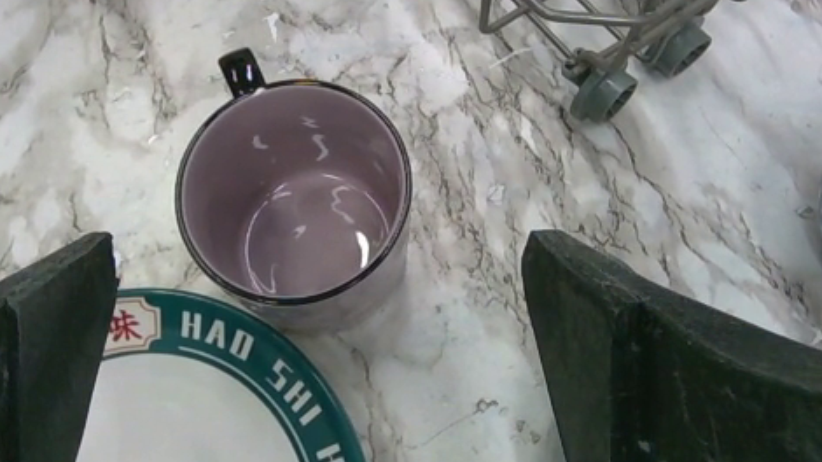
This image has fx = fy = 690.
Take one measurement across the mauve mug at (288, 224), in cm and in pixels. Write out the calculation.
Actual span ≈ 9.0 cm
Edge pixels: (254, 310), (342, 89)
Span in the image = sqrt((342 - 254)^2 + (310 - 89)^2) = 238 px
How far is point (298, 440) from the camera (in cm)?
28.3
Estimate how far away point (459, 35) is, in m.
0.377
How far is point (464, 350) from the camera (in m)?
0.310
